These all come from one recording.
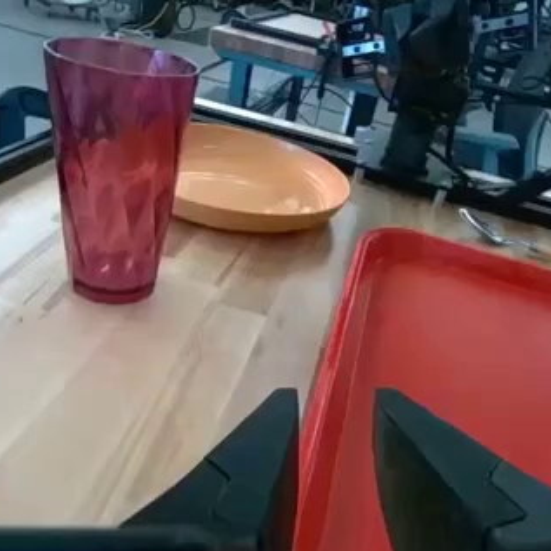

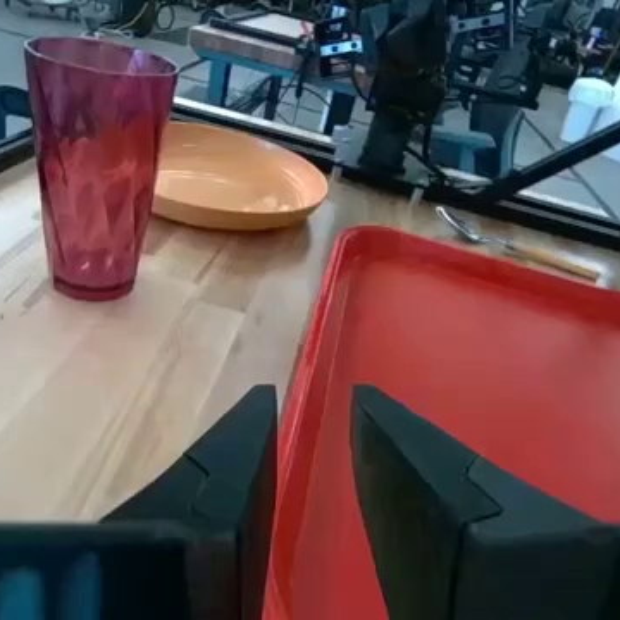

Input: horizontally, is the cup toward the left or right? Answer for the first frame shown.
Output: left
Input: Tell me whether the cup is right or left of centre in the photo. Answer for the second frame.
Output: left
